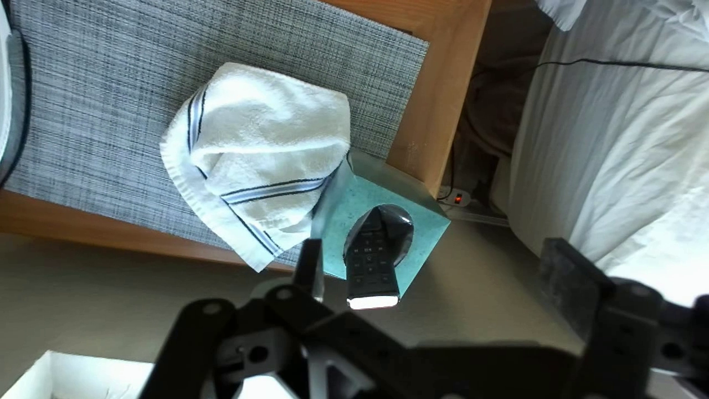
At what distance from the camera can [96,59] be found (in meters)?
0.462

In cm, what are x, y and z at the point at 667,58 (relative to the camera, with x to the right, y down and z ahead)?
(40.4, -18.8, 53.1)

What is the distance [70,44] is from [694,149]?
0.760 meters

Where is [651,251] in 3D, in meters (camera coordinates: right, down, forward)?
(0.412, 0.070, 0.571)

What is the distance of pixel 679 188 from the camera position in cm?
53.1

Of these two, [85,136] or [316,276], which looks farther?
[85,136]

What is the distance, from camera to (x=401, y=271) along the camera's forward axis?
434mm

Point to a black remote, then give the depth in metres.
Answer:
[371,262], 0.409 metres

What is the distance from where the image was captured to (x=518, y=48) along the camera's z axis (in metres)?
0.893

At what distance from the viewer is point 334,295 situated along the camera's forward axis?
64.1 cm

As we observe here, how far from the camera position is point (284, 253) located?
22.05 inches

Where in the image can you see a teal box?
[424, 233]

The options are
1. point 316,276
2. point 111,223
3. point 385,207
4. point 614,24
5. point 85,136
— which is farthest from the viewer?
point 614,24

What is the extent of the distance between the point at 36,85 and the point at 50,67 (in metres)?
0.028

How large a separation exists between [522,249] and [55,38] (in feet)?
3.331

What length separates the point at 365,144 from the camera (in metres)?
0.518

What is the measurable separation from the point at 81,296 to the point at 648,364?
2.123ft

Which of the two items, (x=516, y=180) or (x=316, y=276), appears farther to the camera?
(x=516, y=180)

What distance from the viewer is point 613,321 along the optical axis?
9.4cm
